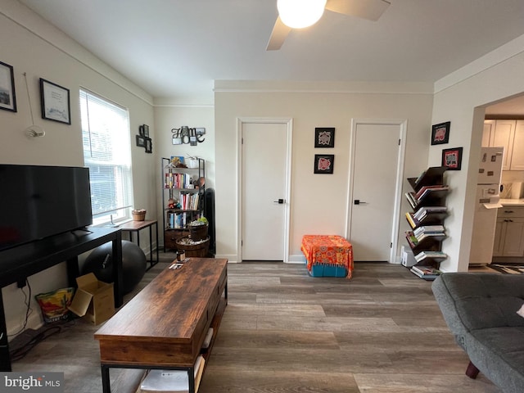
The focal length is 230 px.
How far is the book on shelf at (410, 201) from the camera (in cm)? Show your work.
Endpoints: (407, 192), (414, 208)
Actual size ≈ 24.4 cm
Size in the image = √((414 − 407)² + (208 − 192)²) = 17 px
Depth = focal length × actual size ÷ size in the image = 230 × 24.4 ÷ 17 = 330.1 cm
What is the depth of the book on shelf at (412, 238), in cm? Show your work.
Endpoints: (406, 231), (415, 247)
Actual size ≈ 25.6 cm
Size in the image = √((415 − 406)² + (247 − 231)²) = 18 px
Depth = focal length × actual size ÷ size in the image = 230 × 25.6 ÷ 18 = 327.1 cm
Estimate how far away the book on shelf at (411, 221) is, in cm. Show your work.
Endpoints: (407, 212), (413, 229)
Actual size ≈ 25.1 cm
Size in the image = √((413 − 407)² + (229 − 212)²) = 18 px
Depth = focal length × actual size ÷ size in the image = 230 × 25.1 ÷ 18 = 320.7 cm
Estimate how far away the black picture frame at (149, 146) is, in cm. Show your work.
Endpoints: (148, 137), (148, 153)
Actual size ≈ 26.1 cm
Size in the image = 153 − 137 = 16 px
Depth = focal length × actual size ÷ size in the image = 230 × 26.1 ÷ 16 = 375.2 cm
